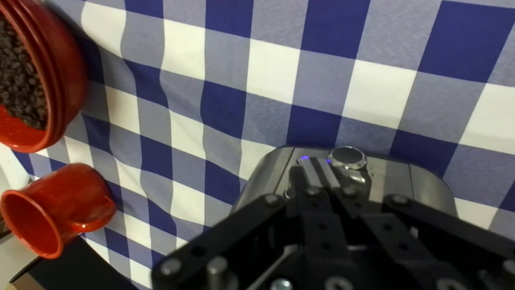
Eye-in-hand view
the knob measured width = 25 mm
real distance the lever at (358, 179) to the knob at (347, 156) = 17 mm
